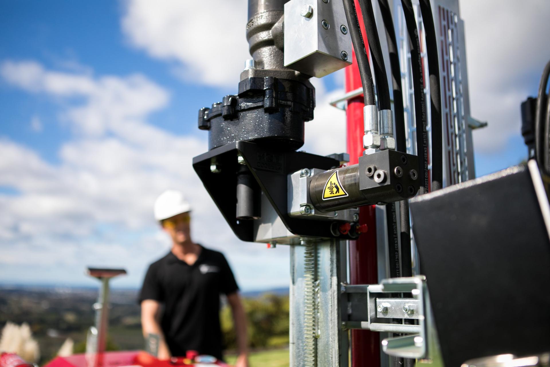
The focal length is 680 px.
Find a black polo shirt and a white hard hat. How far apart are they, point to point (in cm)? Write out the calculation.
Black polo shirt: at (191, 300), depth: about 434.5 cm
White hard hat: at (170, 204), depth: about 466.2 cm
Gap in the image plane: about 63.1 cm
Depth gap = 466.2 - 434.5 = 31.7 cm
Total distance = sqrt(gap in the image plane^2 + depth gap^2) = sqrt(63.1^2 + 31.7^2) = 70.6 cm
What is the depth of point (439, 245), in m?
1.919
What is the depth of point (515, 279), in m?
1.836
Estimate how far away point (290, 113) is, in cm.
258.3
